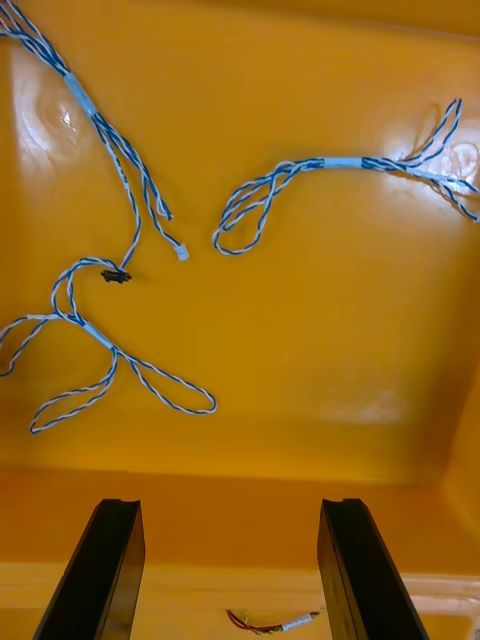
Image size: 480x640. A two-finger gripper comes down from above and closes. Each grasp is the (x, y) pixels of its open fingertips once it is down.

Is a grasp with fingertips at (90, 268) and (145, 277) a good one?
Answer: Yes

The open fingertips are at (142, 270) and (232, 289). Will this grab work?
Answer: No

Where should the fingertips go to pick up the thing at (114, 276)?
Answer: [[115, 301], [119, 249]]

